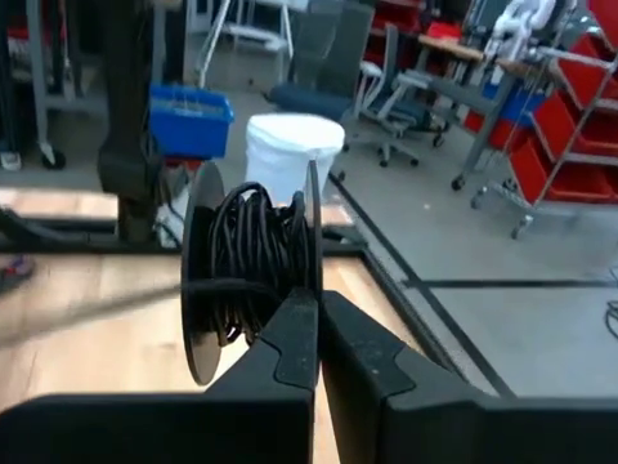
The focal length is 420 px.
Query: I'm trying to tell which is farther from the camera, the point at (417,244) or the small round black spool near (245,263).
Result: The point at (417,244)
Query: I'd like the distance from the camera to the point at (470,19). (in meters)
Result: 3.94 m
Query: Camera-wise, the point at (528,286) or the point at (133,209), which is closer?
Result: The point at (133,209)
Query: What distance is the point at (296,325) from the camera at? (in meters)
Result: 0.08 m
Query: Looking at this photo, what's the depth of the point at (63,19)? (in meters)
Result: 2.23 m
